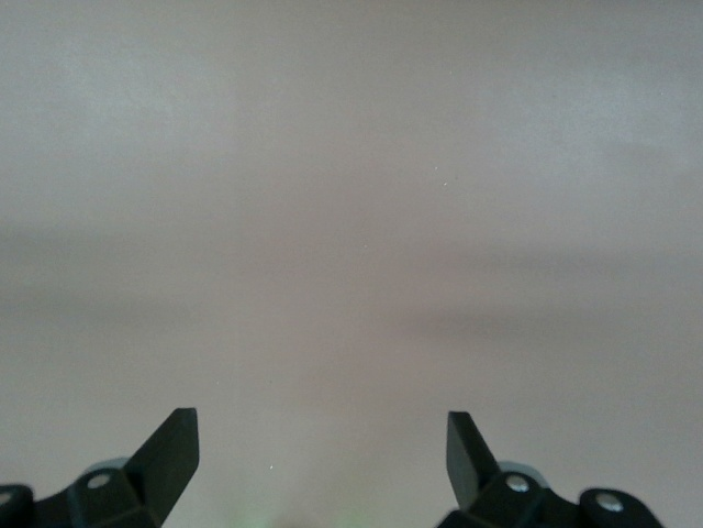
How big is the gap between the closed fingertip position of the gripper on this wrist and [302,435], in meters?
0.496

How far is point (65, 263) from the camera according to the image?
0.550 m

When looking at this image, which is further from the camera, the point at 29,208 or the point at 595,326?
the point at 595,326

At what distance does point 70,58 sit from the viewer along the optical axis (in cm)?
49.3

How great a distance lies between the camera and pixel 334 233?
551mm

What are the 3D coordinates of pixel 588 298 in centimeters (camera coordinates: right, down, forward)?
(32.0, 4.5, 57.9)

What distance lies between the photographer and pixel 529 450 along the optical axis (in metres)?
0.632

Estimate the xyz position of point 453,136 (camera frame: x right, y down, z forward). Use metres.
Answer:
(0.123, -0.160, 0.526)

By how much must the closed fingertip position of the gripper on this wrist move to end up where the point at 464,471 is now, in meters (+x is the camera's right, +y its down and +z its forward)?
(0.044, 0.002, -0.037)

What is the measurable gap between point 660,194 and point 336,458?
575 millimetres

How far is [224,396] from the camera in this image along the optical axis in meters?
0.601

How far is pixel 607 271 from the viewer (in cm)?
57.0

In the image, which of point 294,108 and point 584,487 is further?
point 584,487

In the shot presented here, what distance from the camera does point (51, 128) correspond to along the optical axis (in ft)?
1.675

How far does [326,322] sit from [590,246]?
36.7 cm

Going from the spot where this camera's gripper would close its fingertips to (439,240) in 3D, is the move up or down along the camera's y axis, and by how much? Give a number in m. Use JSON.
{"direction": "up", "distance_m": 0.093}

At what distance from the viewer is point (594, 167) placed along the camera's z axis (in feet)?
1.767

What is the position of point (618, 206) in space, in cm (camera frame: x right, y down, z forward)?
(34.6, -7.8, 55.1)

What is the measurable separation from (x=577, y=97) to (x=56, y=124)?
636mm

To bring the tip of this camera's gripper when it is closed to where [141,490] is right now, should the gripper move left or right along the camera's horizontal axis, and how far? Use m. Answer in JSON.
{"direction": "left", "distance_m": 0.047}

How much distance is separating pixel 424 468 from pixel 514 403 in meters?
0.166

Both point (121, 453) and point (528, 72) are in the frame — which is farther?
point (121, 453)

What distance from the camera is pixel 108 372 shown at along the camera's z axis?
588 mm

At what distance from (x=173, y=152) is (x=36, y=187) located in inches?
7.04

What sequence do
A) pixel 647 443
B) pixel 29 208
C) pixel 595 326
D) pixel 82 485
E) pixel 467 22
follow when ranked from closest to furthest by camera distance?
pixel 82 485
pixel 467 22
pixel 29 208
pixel 595 326
pixel 647 443

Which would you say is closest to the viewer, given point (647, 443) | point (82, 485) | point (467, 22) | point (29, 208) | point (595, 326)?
point (82, 485)

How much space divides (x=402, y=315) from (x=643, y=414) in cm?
39.4
